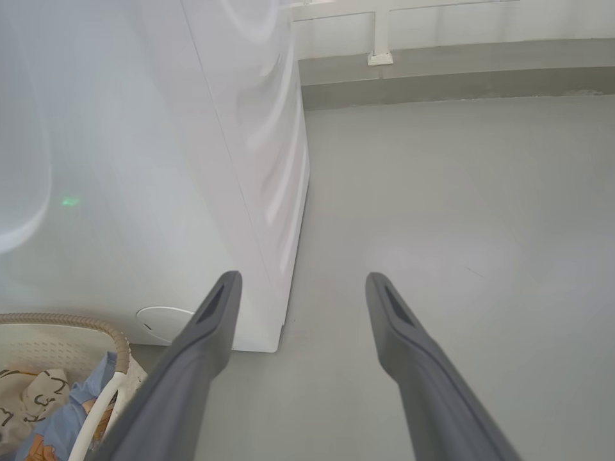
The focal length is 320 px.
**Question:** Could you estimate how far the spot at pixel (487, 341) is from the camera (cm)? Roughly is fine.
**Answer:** 42 centimeters

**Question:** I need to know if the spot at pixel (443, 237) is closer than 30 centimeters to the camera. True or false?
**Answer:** false

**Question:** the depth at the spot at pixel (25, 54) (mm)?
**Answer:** 167 millimeters

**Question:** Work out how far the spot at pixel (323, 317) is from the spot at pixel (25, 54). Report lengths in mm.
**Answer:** 416 millimeters

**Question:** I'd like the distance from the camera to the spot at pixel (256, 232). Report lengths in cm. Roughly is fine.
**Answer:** 32 centimeters

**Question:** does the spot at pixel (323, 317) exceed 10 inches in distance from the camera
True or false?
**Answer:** true

